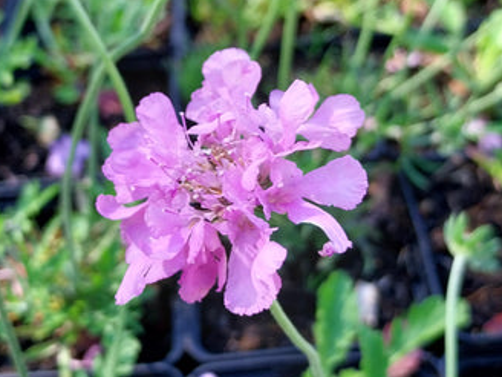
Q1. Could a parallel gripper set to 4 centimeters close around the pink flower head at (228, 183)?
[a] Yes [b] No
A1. [b] No

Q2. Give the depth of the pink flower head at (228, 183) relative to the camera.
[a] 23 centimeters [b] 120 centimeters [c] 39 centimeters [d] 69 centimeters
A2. [a] 23 centimeters

